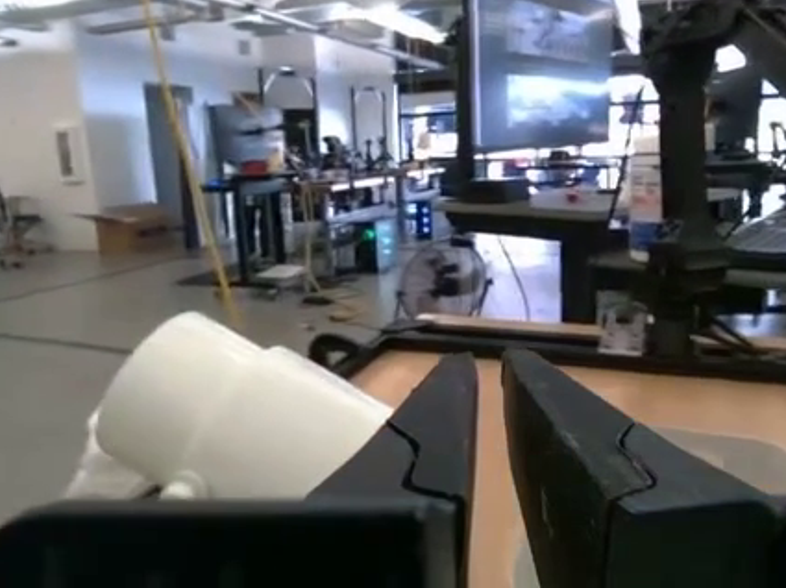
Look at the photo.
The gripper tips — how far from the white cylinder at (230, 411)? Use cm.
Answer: About 22.7 centimetres
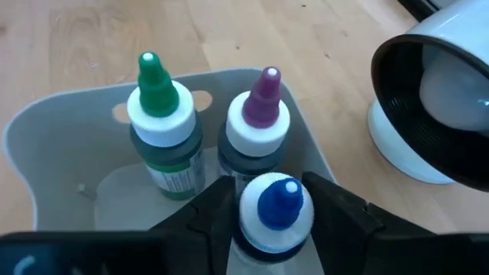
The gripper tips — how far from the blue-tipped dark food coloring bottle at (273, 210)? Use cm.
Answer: About 3.3 centimetres
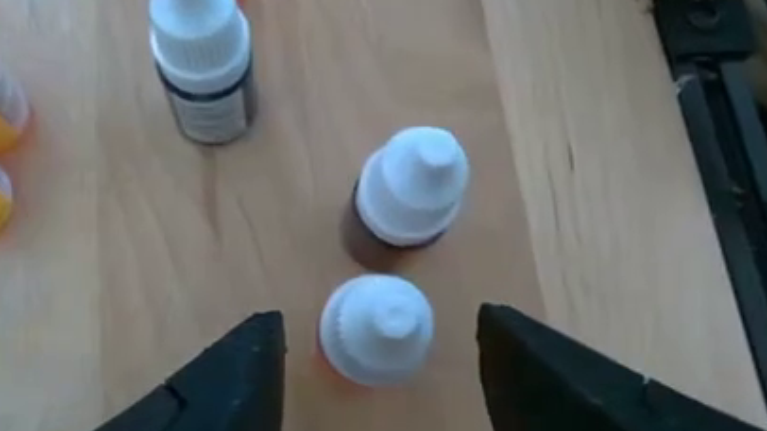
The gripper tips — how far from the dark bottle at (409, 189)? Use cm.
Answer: About 2.8 centimetres
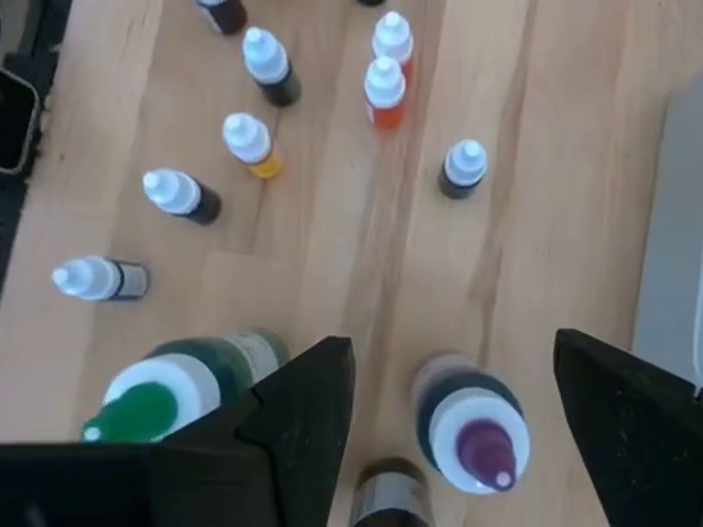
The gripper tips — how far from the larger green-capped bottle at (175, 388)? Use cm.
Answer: About 7.9 centimetres
